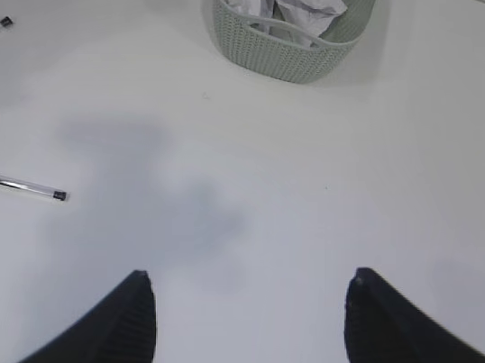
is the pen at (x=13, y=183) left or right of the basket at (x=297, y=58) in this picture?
left
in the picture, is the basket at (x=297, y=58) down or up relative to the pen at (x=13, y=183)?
up
